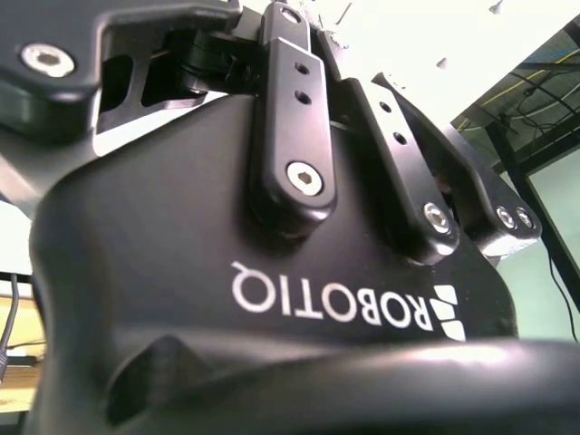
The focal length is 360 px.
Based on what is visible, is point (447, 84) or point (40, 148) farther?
point (447, 84)

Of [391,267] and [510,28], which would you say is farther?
[510,28]

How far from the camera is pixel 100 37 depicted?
0.07 m

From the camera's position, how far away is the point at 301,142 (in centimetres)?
8.0

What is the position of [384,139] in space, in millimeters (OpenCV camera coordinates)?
(26, -21, 98)

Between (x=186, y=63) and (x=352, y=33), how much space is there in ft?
0.39

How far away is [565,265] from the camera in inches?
45.93

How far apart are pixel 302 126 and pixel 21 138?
0.06 meters

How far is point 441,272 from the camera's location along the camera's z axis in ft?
0.28

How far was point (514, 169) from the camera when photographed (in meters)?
1.23

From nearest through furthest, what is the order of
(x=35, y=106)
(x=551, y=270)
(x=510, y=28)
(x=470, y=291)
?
(x=35, y=106)
(x=470, y=291)
(x=510, y=28)
(x=551, y=270)

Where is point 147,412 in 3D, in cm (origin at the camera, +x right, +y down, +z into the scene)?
(-1.9, 2.6, 4.7)

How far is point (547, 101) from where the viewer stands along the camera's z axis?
4.067 ft

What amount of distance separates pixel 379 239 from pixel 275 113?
0.124 feet

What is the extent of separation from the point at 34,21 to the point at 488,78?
9.38 inches

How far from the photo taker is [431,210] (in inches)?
3.40

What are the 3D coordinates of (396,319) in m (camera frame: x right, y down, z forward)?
(0.022, 0.021, 0.072)

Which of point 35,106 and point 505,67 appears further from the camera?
point 505,67

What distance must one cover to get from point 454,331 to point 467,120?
4.681 feet

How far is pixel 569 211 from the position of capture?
1177 mm

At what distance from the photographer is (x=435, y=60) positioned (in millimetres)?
217

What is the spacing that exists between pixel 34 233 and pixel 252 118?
0.170ft

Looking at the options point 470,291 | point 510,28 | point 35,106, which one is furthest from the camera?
point 510,28
